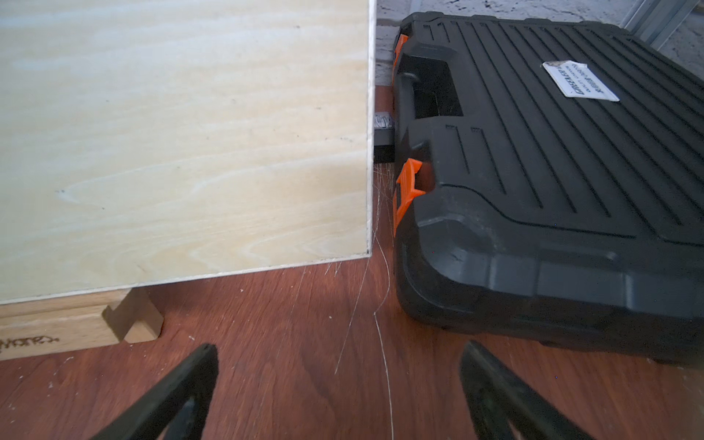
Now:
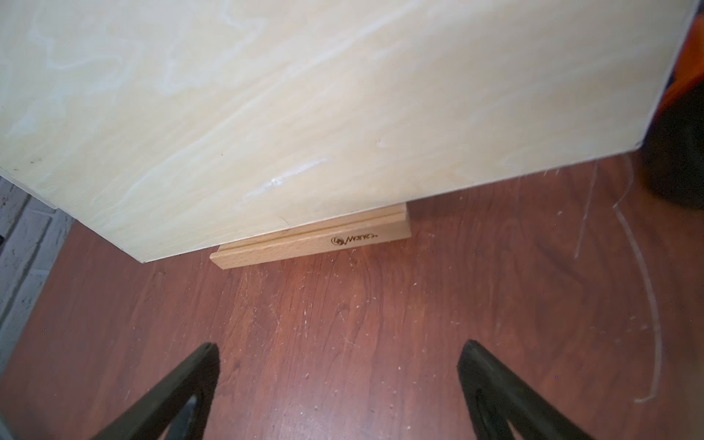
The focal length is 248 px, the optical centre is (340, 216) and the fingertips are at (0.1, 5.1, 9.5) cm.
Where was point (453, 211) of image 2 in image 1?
[227, 305]
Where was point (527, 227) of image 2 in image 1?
[297, 333]
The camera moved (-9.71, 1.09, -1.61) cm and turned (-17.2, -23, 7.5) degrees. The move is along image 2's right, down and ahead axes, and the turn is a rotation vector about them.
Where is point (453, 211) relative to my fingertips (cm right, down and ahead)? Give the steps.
In image 1: (227, 305)
Lens distortion: small
Corrected for the turn = (227, 305) rotated by (17.2, 23, -7.5) degrees = (343, 228)
Parallax in x = 343 - 453 = -110 px
Pixels from centre = 343 - 340 = 3 px
Depth = (focal length · move right - pixels from centre · move ahead) / parallax = (248 · (-9.71) - 3 · (-1.61)) / (-110) = (-2408.08 - (-4.83)) / (-110) = -2403.25 / (-110) = 21.8 cm
Right of the camera = (x - centre x) · depth / focal length = (453 - 340) · 21.8 / 248 = 9.9 cm
Down from the camera = (y - centre y) · depth / focal length = (211 - 216) · 21.8 / 248 = -0.4 cm
Offset = (right, down, depth) - fingertips = (9.9, -0.4, 21.8) - (0.1, 5.1, 9.5) = (9.8, -5.5, 12.3) cm
Between the fingers? no
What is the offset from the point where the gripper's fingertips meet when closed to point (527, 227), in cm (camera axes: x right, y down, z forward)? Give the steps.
In image 1: (297, 333)
Lens distortion: small
Corrected for the turn = (297, 333) rotated by (17.2, 23, -7.5) degrees = (408, 250)
Parallax in x = 408 - 527 = -119 px
Pixels from centre = 408 - 340 = 68 px
Depth = (focal length · move right - pixels from centre · move ahead) / parallax = (248 · (-9.71) - 68 · (-1.61)) / (-119) = (-2408.08 - (-109.48)) / (-119) = -2298.6 / (-119) = 19.3 cm
Right of the camera ≈ 14.7 cm
Down from the camera ≈ 0.8 cm
Offset = (right, down, depth) - fingertips = (14.7, 0.8, 19.3) - (0.1, 5.1, 9.5) = (14.6, -4.3, 9.8) cm
Between the fingers? no
